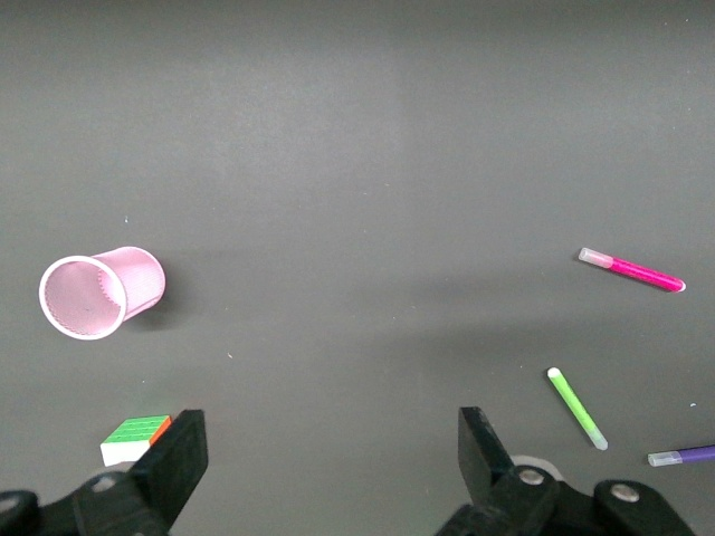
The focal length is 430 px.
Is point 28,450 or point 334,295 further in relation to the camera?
point 28,450

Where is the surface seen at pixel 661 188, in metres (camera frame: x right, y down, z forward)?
(0.352, -0.099, 0.501)

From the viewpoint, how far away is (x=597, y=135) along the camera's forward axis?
0.49 metres

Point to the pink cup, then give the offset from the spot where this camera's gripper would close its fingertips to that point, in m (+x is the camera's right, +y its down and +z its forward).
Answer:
[102, 293], offset (-0.297, -0.038, 0.346)

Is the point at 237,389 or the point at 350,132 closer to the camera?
the point at 350,132

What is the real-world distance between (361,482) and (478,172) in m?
0.44

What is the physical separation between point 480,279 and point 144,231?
1.360 feet

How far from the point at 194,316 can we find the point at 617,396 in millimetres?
553

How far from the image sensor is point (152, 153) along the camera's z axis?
1.659ft

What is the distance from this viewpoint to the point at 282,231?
52.2 centimetres

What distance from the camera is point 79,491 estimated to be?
0.10m

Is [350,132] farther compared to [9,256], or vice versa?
[9,256]

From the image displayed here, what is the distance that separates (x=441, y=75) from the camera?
48.2cm

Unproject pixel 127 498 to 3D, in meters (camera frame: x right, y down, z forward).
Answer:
(-0.054, 0.052, 0.099)

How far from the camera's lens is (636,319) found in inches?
21.07

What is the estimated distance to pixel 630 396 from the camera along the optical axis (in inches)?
21.91

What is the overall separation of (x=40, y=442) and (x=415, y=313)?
54.2cm

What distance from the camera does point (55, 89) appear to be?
0.49 metres
